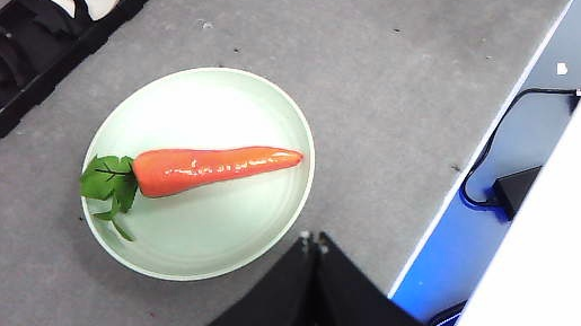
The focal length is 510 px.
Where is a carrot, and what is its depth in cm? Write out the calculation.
Location: (166, 173)
Opposite edges: (136, 176), (292, 150)
Apparent size = √((292 − 136)² + (176 − 150)²) = 158 px
Actual size ≈ 13.0 cm
Distance from the camera = focal length × actual size / apparent size = 510 × 13.0 / 158 = 42.0 cm
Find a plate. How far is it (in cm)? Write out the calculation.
Location: (201, 232)
Opposite edges: (198, 69), (198, 279)
Apparent size = 279 − 69 = 210 px
Actual size ≈ 19.0 cm
Distance from the camera = focal length × actual size / apparent size = 510 × 19.0 / 210 = 46.1 cm
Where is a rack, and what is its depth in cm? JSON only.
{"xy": [8, 58], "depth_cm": 50.1}
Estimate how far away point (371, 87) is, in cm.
49.3
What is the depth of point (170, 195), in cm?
45.0
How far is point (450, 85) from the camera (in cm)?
48.9
